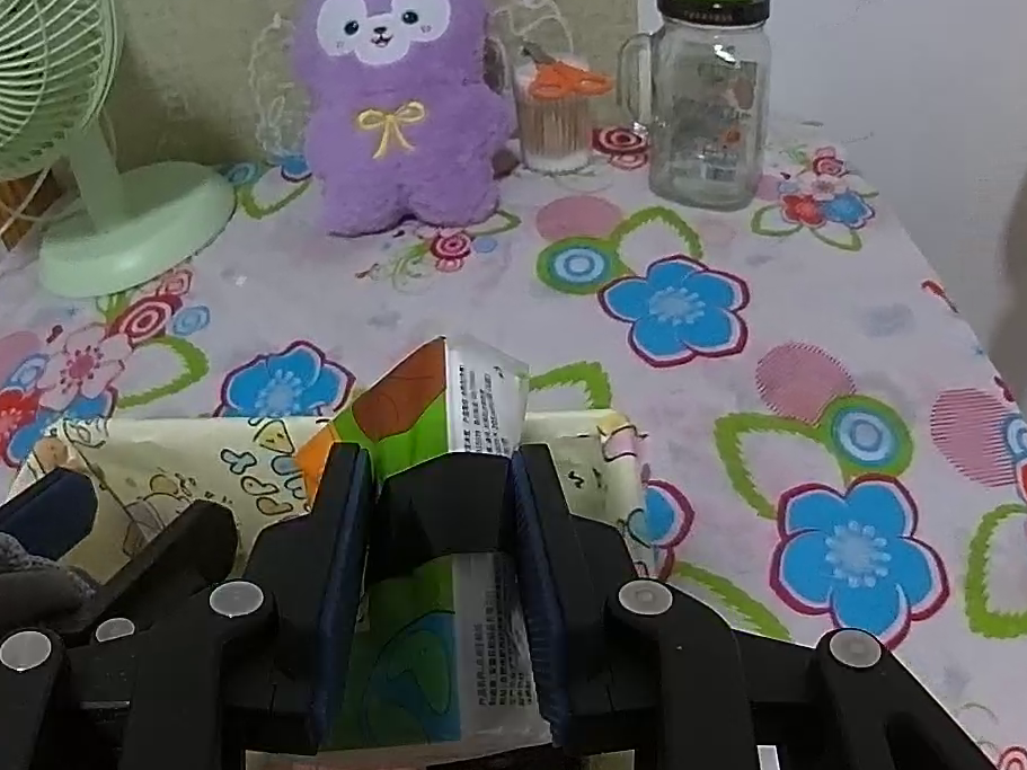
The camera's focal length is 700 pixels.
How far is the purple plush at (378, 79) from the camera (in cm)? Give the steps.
Physical size ~ 11.7 cm
Edges: (308, 89), (483, 66)
Size in the image = sqrt((483 - 308)**2 + (89 - 66)**2) = 177 px
Depth = focal length * physical size / size in the image = 700 * 11.7 / 177 = 46.3 cm
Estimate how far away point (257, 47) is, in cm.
53.6
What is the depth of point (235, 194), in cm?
54.3
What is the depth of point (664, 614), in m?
0.07
